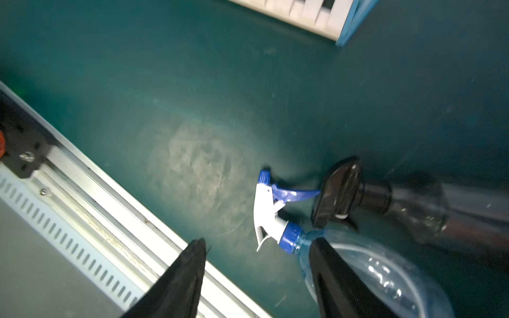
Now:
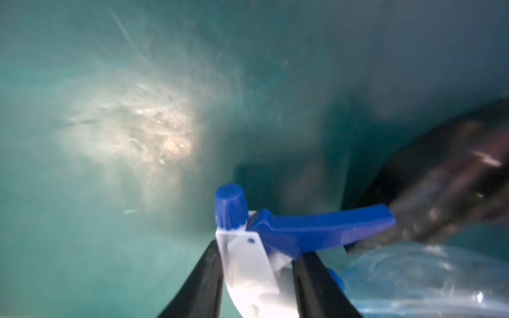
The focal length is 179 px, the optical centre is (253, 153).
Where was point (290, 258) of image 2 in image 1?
[283, 204]
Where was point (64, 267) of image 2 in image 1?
[190, 193]
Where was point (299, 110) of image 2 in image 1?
[297, 150]
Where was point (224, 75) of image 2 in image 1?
[271, 133]
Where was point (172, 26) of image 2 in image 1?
[258, 116]
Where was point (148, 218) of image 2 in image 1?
[229, 181]
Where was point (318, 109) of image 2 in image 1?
[305, 151]
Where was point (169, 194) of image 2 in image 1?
[240, 173]
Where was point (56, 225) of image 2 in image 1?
[197, 174]
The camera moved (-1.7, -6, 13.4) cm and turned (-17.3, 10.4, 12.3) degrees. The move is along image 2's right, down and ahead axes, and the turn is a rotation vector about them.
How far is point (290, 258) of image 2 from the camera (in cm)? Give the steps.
Match in image 1: (283, 204)
Lens distortion: small, but non-square pixels can throw off triangulation
Depth by eye ≈ 8.1 cm
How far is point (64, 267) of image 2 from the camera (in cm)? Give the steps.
Match in image 1: (190, 193)
Lens distortion: small, but non-square pixels can throw off triangulation
Depth by eye ≈ 10.2 cm
